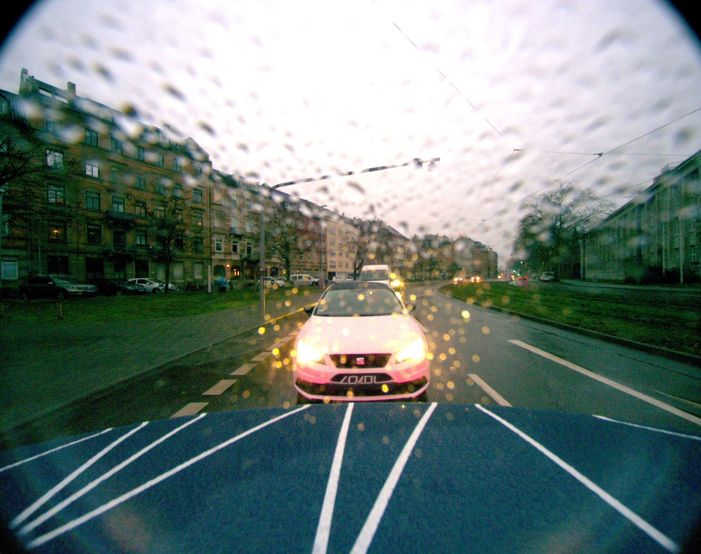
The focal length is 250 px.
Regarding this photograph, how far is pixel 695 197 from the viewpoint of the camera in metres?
24.4

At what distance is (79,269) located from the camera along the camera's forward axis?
25.3 m

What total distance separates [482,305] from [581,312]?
353cm

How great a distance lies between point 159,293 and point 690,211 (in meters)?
50.5

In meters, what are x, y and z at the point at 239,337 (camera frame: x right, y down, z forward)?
(-3.32, 1.71, 7.27)

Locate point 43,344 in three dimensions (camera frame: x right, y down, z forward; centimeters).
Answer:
(-763, 159, 608)

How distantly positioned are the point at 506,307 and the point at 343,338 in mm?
10518

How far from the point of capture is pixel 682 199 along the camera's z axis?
25.9 m

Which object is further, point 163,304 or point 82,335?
point 163,304

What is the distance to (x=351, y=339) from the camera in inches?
125

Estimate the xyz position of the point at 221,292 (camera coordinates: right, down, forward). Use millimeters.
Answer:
(-11928, 1128, 22507)

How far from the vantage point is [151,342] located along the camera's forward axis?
6364 millimetres

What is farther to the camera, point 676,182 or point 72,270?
point 676,182

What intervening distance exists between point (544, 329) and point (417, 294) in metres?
14.7

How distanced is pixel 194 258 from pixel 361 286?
106 feet

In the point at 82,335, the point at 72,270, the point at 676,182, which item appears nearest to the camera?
the point at 82,335

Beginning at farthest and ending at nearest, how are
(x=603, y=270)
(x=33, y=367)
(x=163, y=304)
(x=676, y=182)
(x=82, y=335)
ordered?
(x=603, y=270), (x=676, y=182), (x=163, y=304), (x=82, y=335), (x=33, y=367)

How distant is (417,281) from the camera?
197ft

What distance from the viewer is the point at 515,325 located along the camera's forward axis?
7632 mm

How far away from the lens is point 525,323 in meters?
7.93

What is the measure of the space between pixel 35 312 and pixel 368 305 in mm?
16413

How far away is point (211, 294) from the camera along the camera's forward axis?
20.5m

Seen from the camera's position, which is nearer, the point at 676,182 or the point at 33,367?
the point at 33,367
